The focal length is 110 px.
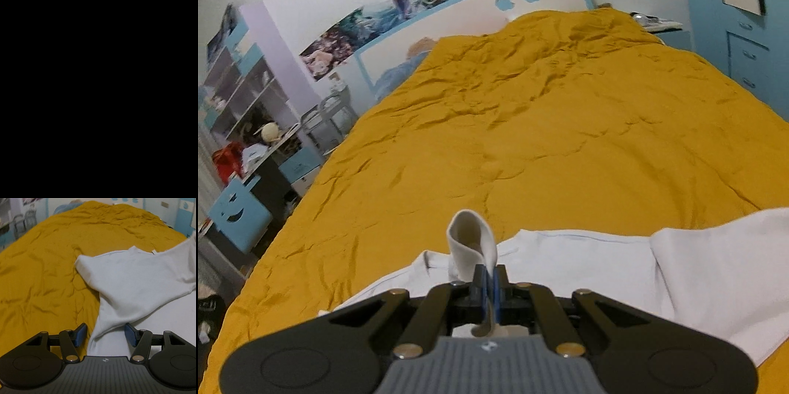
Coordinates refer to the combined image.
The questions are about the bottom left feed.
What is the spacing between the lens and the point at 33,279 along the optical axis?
9.27 inches

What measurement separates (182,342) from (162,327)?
0.077 m

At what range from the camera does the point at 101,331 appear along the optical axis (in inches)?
5.36

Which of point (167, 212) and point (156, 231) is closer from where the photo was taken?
point (156, 231)

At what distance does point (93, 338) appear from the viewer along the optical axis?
0.432 feet

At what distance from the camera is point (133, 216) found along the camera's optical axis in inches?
36.15

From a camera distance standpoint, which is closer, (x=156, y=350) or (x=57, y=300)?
(x=156, y=350)

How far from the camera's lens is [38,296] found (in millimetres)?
197

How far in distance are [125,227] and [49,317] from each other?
68.7 cm

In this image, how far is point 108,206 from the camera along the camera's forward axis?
96.7cm

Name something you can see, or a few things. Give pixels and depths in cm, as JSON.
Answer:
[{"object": "shirt", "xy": [142, 282], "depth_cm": 20.3}]

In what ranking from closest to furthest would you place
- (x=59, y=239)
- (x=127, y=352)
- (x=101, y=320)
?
1. (x=127, y=352)
2. (x=101, y=320)
3. (x=59, y=239)

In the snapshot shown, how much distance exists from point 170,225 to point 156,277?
7.014 feet

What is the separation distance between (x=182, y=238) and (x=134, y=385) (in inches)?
36.58

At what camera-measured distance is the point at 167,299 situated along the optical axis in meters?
0.173

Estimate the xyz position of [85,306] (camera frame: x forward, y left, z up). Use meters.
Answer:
(0.184, 0.022, -0.017)

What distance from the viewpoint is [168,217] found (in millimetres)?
1338

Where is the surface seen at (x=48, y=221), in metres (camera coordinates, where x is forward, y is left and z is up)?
(0.713, 0.421, 0.622)
